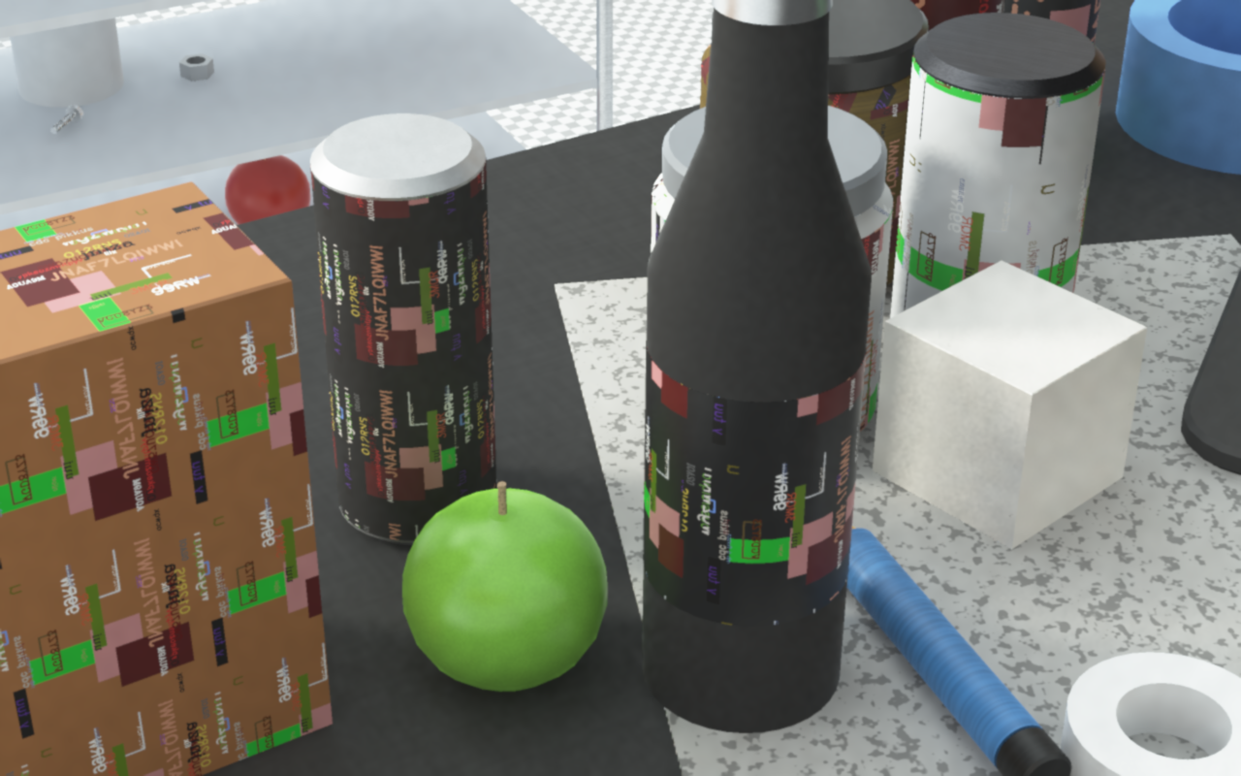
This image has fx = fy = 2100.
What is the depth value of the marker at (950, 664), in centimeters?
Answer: 61.2
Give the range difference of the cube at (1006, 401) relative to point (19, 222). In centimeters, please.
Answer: -125.4
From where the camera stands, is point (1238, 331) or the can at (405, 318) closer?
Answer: can at (405, 318)
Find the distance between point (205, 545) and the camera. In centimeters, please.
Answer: 55.7
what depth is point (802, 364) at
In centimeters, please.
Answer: 54.4
